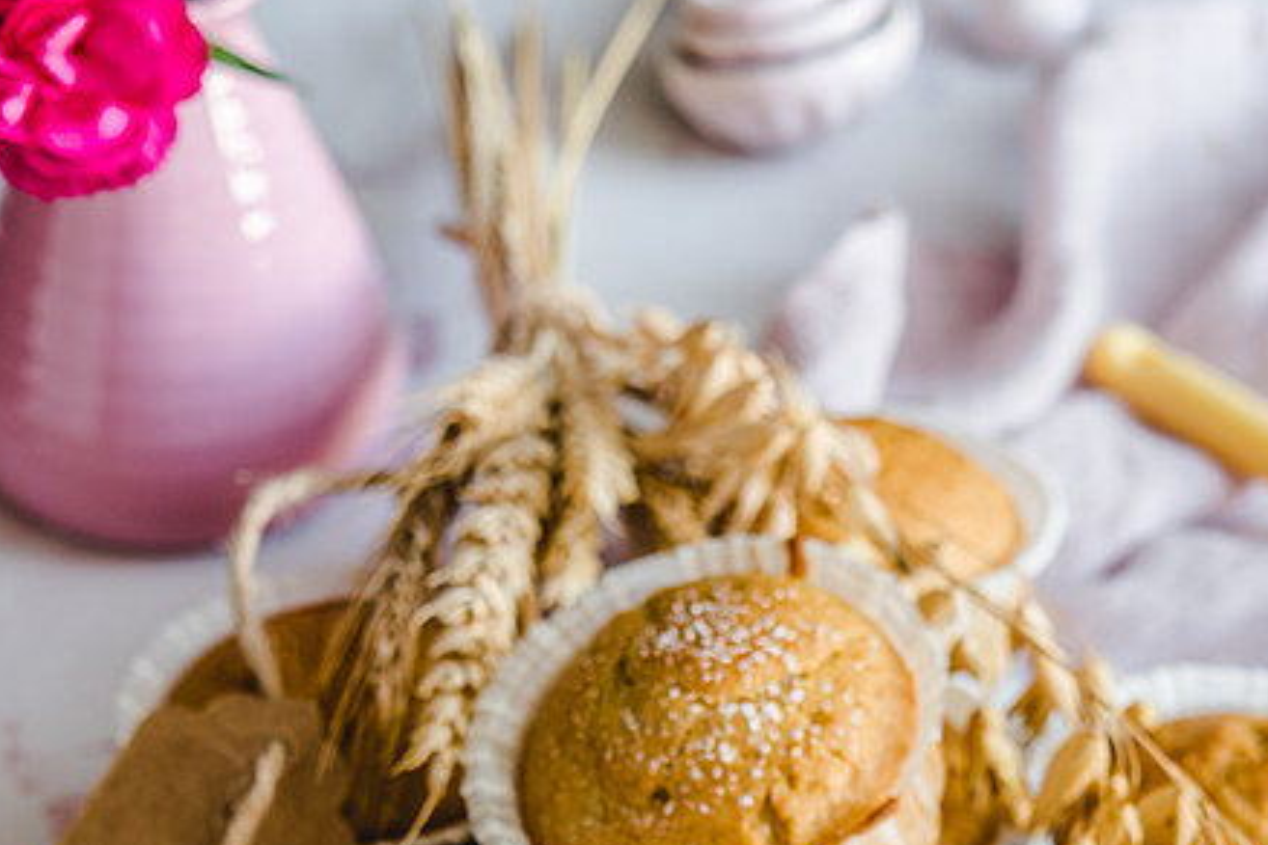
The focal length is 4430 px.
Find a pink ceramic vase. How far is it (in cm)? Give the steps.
Pixel: (178, 322)
Edge pixels: (44, 519), (314, 125)
Size in pixels = √((314 − 44)² + (519 − 125)²) = 478 px
Real size ≈ 9.2 cm
Depth = focal length × real size / size in pixels = 4430 × 9.2 / 478 = 85.3 cm
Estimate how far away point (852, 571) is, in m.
0.748
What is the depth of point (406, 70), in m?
1.014
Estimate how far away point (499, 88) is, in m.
0.899
